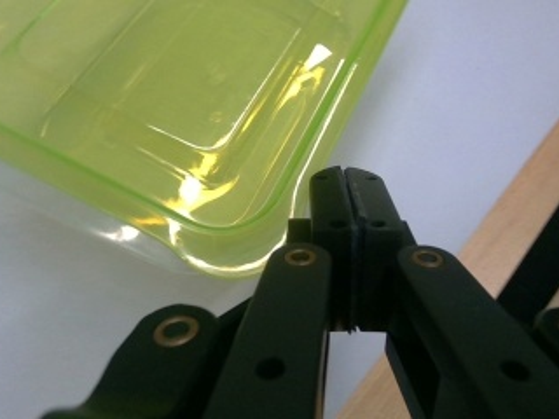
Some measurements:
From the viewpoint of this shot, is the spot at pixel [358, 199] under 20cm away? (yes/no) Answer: yes
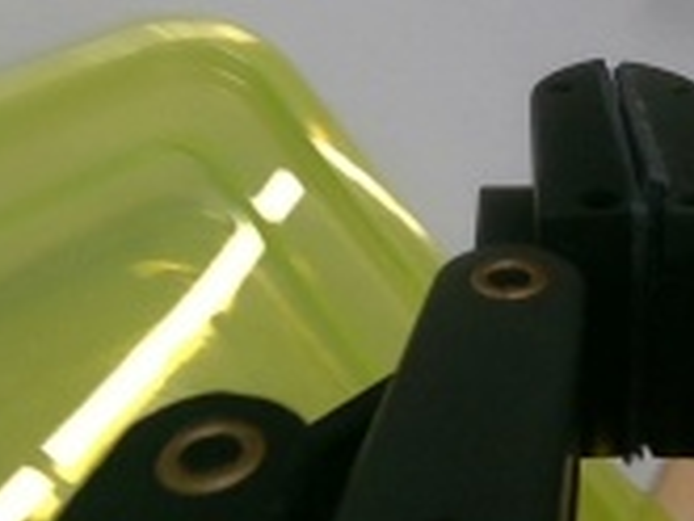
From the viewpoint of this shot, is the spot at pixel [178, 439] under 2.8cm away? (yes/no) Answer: no
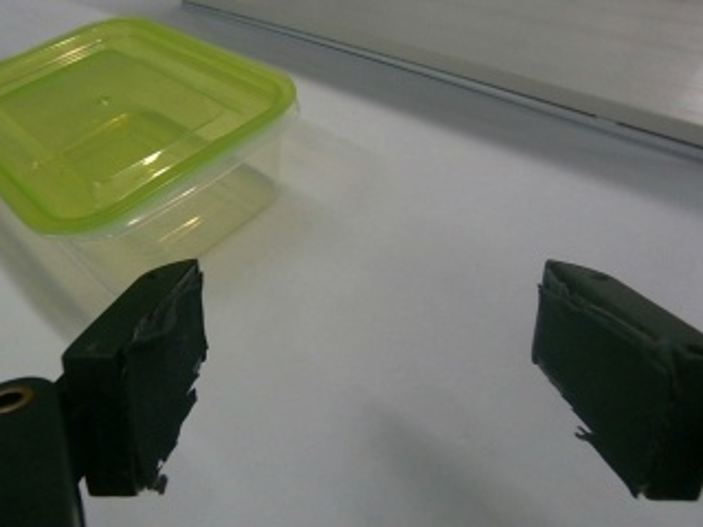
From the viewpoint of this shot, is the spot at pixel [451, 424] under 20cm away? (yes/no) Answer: yes
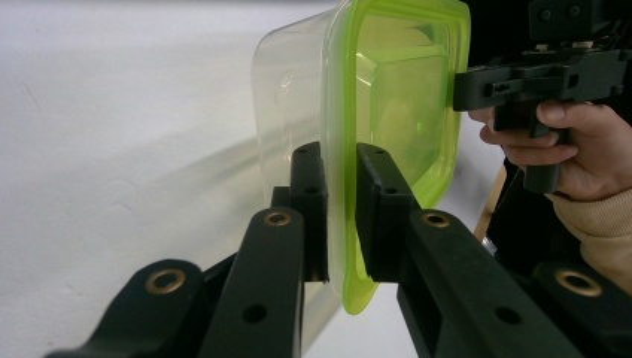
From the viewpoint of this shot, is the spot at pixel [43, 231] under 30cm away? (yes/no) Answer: yes
